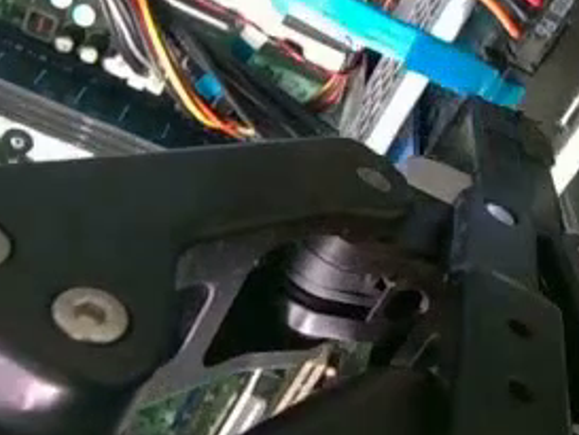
Operator: Now determine: point 60,296 or point 281,28, which is farther from the camera?
Robot: point 281,28
Operator: Under 5cm from the camera, point 563,289?
Robot: no
Operator: Need depth of point 121,238 from the camera. Answer in cm. Leave out the unit.
Robot: 8.4
Operator: Compute the depth of point 463,266 in camera coordinates. Answer in cm. Leave out the unit.
Robot: 10.2
Operator: how far is it point 563,289 to point 121,238
Answer in cm. Leave out the unit.
Robot: 6.2
Operator: ok so point 323,90 and point 92,255, which one is further away from the camera in this shot
Robot: point 323,90
